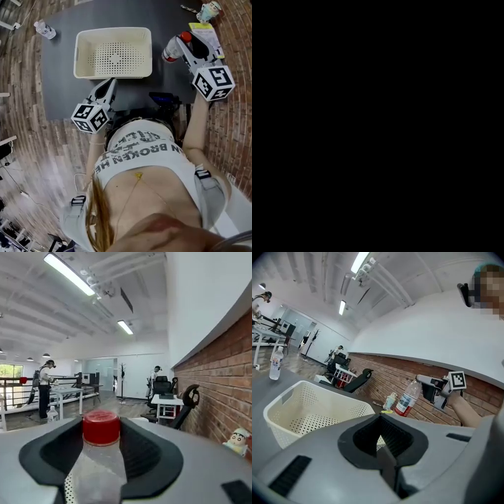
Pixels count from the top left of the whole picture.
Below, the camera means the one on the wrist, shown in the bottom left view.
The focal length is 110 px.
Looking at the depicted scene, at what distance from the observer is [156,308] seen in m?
2.928

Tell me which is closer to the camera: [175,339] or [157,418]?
[157,418]

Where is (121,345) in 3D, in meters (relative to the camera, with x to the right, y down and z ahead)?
(-0.206, -1.634, 5.421)

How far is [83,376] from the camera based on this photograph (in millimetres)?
4254

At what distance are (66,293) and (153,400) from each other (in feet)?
11.445

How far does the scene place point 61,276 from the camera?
5.123 ft

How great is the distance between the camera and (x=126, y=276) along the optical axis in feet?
5.810

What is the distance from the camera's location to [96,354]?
5.737 metres

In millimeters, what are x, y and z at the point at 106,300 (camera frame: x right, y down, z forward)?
(-349, -1674, 1980)

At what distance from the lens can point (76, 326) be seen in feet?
14.566

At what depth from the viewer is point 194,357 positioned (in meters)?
1.403

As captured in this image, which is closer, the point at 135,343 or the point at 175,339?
the point at 175,339

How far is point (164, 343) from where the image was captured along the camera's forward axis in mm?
4762

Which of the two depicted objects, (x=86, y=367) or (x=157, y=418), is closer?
(x=157, y=418)

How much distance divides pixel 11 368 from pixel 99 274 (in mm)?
6386

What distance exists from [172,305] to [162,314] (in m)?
1.674

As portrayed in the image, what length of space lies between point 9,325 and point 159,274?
631.2cm
